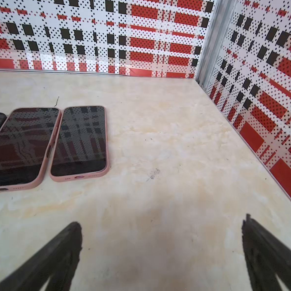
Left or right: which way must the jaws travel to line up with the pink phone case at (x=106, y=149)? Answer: left
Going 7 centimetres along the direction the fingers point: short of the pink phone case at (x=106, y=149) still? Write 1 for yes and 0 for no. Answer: 1
